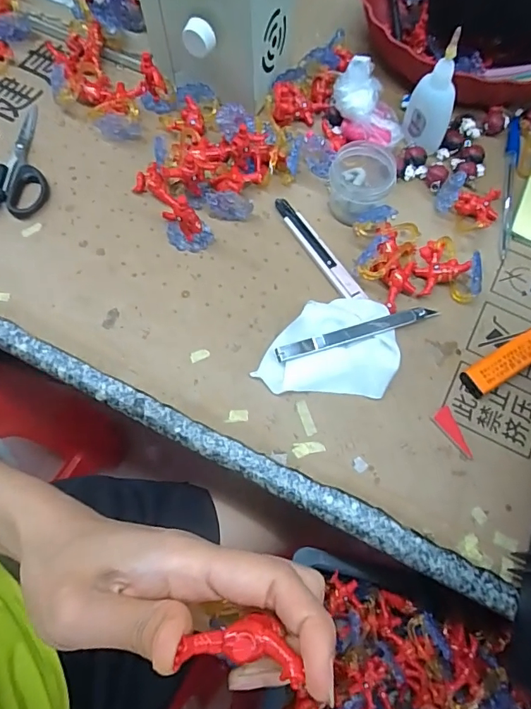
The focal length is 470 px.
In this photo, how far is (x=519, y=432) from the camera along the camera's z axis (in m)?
0.334

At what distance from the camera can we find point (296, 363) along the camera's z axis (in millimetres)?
348

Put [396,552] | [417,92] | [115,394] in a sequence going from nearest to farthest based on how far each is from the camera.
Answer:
[396,552]
[115,394]
[417,92]

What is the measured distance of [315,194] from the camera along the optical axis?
1.396ft

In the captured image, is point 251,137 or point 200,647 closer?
point 200,647

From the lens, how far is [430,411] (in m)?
0.339

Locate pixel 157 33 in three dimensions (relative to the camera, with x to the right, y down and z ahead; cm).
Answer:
(-10.6, -31.8, 47.5)

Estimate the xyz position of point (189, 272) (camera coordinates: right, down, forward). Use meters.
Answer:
(-0.062, -0.067, 0.392)

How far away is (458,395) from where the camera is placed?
1.131 ft

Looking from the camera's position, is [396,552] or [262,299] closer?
[396,552]

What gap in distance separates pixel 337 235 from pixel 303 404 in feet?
0.532

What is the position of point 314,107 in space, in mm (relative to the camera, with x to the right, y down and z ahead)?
(49, -242, 460)

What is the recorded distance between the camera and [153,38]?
484mm

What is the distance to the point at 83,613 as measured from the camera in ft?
0.561

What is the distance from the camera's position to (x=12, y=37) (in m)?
0.503

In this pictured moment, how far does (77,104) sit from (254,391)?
34.0cm

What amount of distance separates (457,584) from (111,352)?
29.6cm

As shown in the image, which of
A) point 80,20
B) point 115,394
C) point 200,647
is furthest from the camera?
point 80,20

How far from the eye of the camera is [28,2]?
1.690ft

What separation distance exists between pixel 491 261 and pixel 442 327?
83mm

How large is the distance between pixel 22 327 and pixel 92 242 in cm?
9.0

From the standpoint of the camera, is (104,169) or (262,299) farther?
(104,169)

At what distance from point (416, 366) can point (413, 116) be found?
23.4 centimetres
